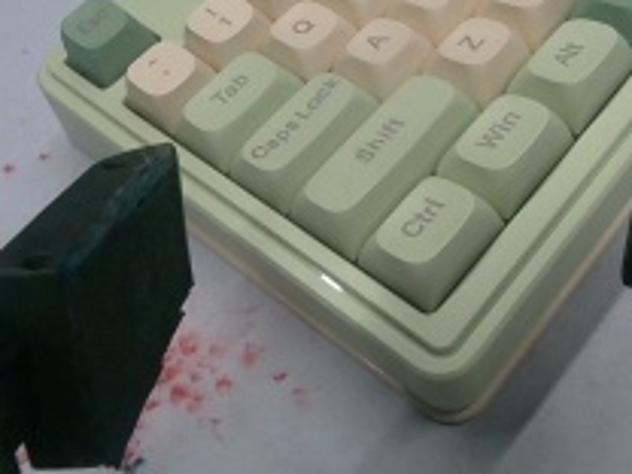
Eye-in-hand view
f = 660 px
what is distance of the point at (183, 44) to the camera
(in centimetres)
about 16.4 cm
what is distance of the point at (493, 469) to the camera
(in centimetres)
about 11.8 cm
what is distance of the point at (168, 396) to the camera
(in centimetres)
about 14.9 cm
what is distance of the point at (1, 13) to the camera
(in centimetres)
about 26.3 cm
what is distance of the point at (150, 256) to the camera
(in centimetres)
about 9.5 cm
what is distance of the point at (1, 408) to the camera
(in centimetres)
about 7.1 cm
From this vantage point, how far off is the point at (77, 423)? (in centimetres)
about 7.9 cm
